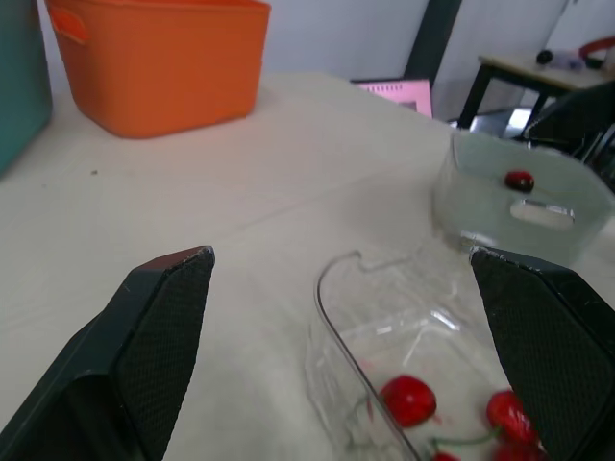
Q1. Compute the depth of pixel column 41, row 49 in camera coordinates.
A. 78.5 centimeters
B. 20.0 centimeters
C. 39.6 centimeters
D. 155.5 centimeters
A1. C

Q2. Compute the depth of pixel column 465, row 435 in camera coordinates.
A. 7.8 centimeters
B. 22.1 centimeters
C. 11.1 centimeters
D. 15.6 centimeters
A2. B

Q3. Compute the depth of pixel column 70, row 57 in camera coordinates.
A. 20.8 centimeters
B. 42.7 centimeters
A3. B

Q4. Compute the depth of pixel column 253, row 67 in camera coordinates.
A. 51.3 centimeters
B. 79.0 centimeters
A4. A

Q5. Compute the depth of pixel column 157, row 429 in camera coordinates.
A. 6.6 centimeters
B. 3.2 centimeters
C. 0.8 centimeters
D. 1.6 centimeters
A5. A

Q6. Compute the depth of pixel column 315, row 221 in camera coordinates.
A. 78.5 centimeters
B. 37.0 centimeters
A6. B

